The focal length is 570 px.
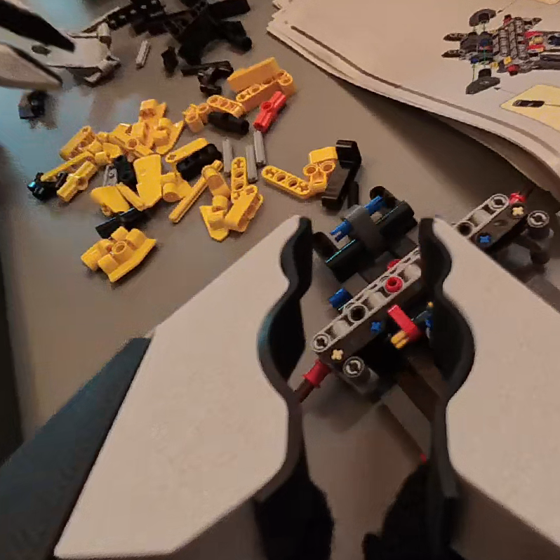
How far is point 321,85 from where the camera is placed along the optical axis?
309 millimetres

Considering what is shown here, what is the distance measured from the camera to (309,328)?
0.226 m

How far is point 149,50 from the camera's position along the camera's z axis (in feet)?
1.275

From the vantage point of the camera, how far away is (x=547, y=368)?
0.081 m

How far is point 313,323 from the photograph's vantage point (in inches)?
8.93

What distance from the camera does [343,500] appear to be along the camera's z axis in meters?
0.185

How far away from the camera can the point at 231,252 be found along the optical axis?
265 millimetres

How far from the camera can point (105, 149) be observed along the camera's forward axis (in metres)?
0.332
